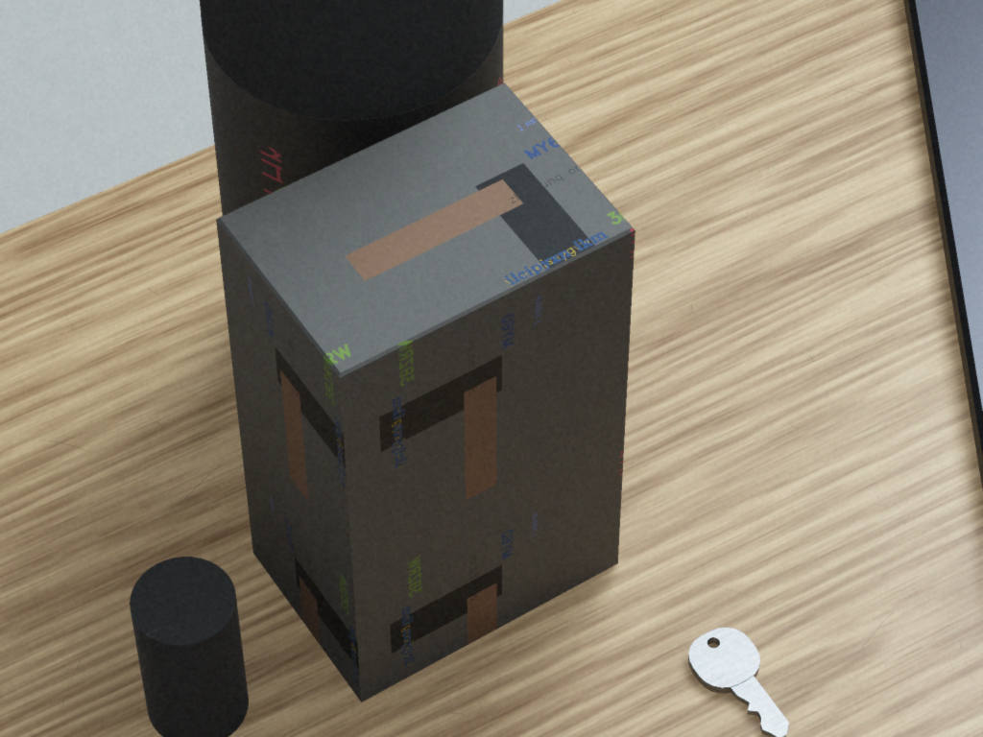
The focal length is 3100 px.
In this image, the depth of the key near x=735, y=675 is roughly 0.94 m.
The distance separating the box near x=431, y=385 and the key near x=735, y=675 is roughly 0.16 m.
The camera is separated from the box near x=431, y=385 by 0.84 m.
